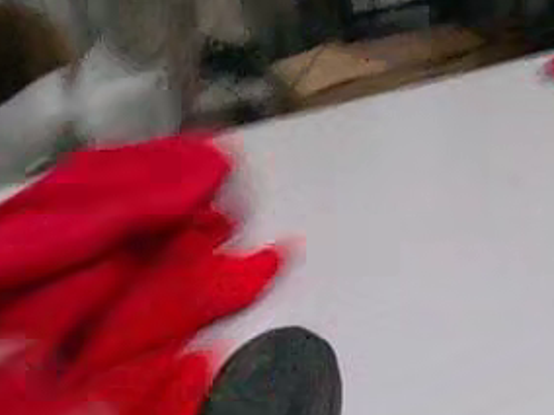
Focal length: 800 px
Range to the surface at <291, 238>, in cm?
About 53.0 cm.

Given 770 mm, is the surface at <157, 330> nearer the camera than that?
Yep.

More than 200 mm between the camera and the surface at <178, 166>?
Yep.

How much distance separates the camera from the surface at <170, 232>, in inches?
About 19.1 in.

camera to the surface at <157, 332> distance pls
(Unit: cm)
About 41.2 cm.

